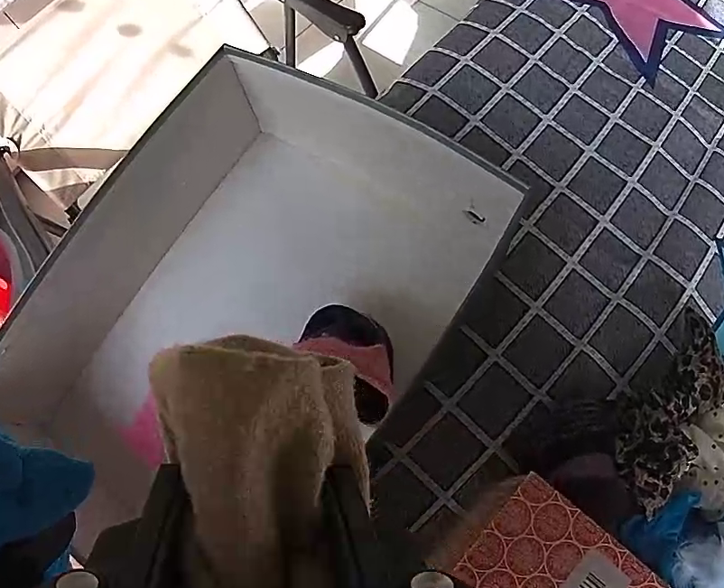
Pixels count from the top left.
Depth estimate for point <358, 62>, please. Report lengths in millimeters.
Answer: 668 millimetres
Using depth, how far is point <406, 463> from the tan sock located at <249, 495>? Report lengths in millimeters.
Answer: 242 millimetres
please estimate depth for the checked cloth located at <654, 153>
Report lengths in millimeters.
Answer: 379 millimetres
